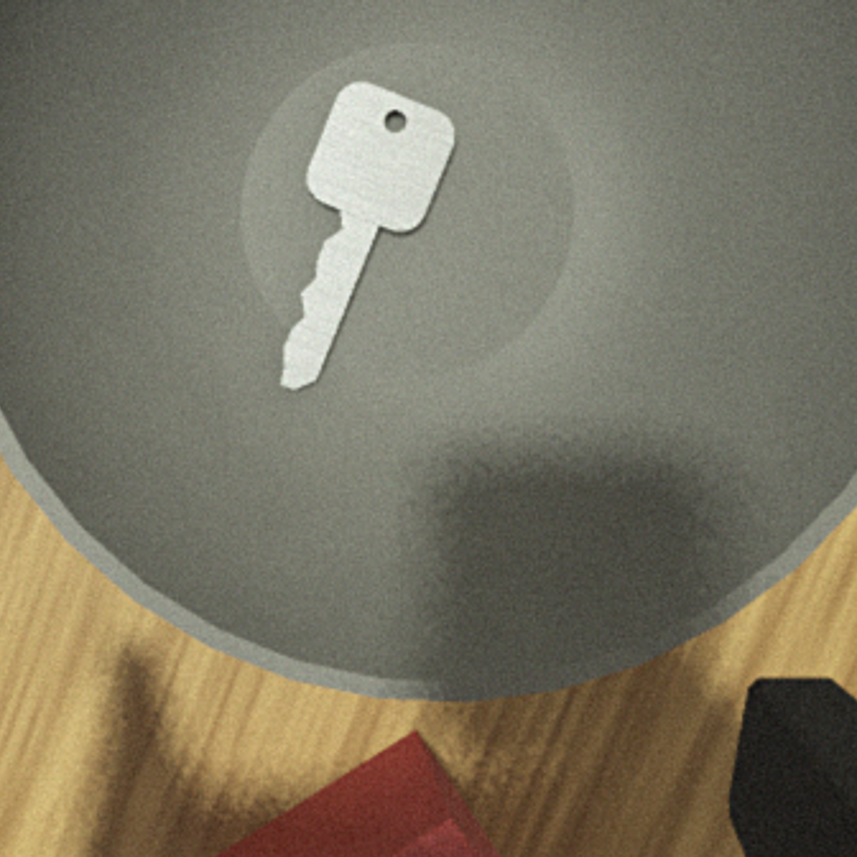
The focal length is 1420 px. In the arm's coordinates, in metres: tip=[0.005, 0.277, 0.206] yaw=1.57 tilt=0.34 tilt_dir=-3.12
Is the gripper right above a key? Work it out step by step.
Key: pixel (366, 202)
Spot straight below the gripper: (246, 522)
Offset right in the picture ≈ 0.021 m
Offset up in the picture ≈ 0.053 m
Picture right, in the arm's axes = (cos(yaw), sin(yaw)) = (cos(1.57), sin(1.57)) = (0.001, 1.000)
Picture up, in the arm's axes = (-sin(yaw), cos(yaw)) = (-1.000, 0.001)
Move = offset right × picture right + offset up × picture up = 0.021 × (0.001, 1.000) + 0.053 × (-1.000, 0.001) = (-0.053, 0.021) m
Target = tip + move = (0.005, 0.277) + (-0.053, 0.021) = (-0.048, 0.298) m
Distance to move = √((-0.053)² + 0.021²) = 0.057 m
Lined up (within 0.02 m)? 0.057 ≥ 0.02, so no
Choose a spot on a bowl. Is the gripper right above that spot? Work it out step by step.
Bowl: pixel (496, 360)
Spot straight below the gripper: (246, 522)
Offset right in the picture ≈ 0.045 m
Offset up in the picture ≈ 0.025 m
Picture right, in the arm's axes = (cos(yaw), sin(yaw)) = (cos(1.57), sin(1.57)) = (0.001, 1.000)
Picture up, in the arm's axes = (-sin(yaw), cos(yaw)) = (-1.000, 0.001)
Move = offset right × picture right + offset up × picture up = 0.045 × (0.001, 1.000) + 0.025 × (-1.000, 0.001) = (-0.025, 0.045) m
Target = tip + move = (0.005, 0.277) + (-0.025, 0.045) = (-0.020, 0.322) m
Distance to move = √((-0.025)² + 0.045²) = 0.051 m
Lined up (within 0.02 m)? 0.051 ≥ 0.02, so no
